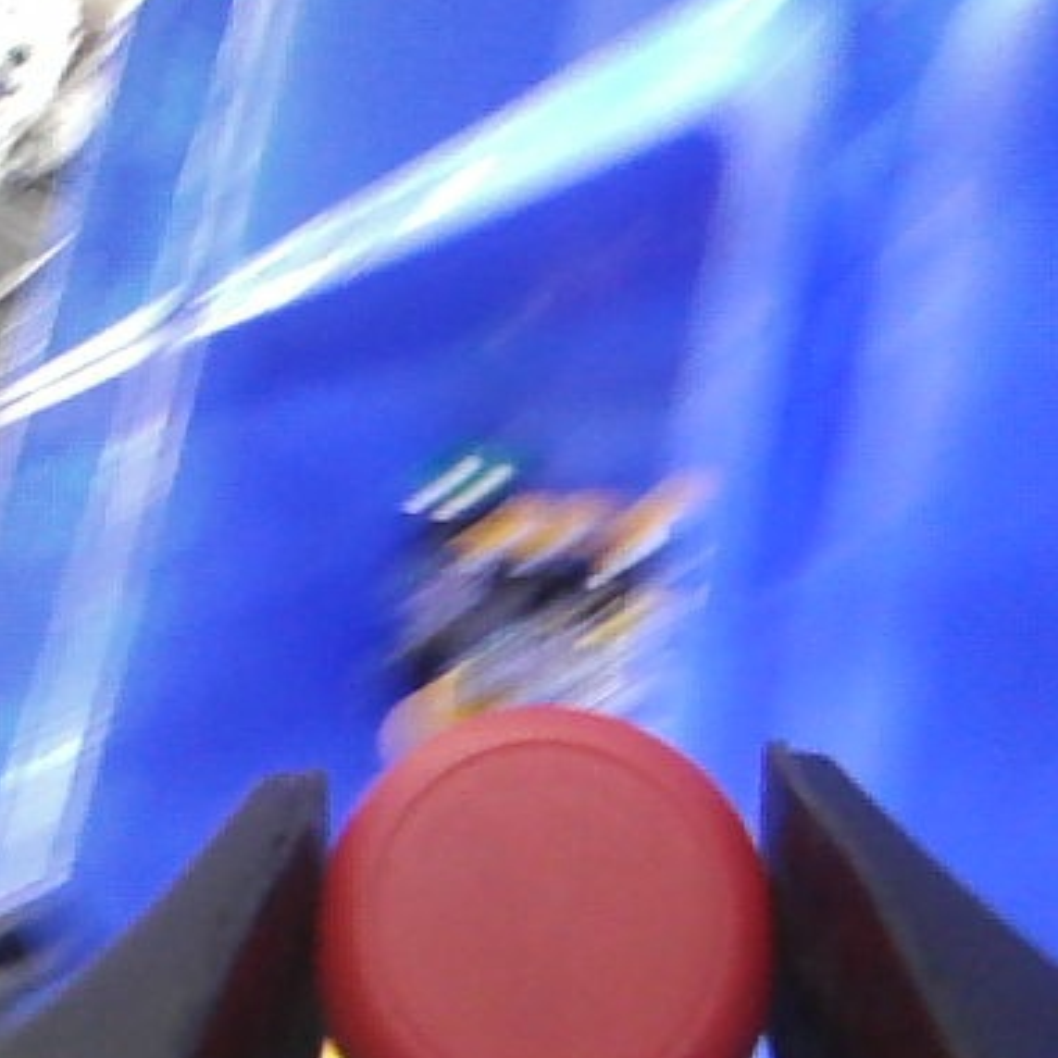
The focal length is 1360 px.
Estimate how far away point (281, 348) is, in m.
0.575
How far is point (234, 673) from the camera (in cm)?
62.2
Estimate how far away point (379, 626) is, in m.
0.643
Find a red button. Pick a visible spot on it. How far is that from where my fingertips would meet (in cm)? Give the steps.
Where the fingertips would meet: at (546, 865), depth ≈ 11.7 cm
Red button: at (542, 948), depth ≈ 10.5 cm
Ahead = object depth − fingertip depth = 10.5 − 11.7 = -1.2 cm
Right of the fingertips ≈ 0.0 cm
Down from the fingertips ≈ 0.3 cm
Straight-line distance = √(ahead² + right² + down²) = √((-1.2)² + 0.0² + 0.3²) = 1.2 cm
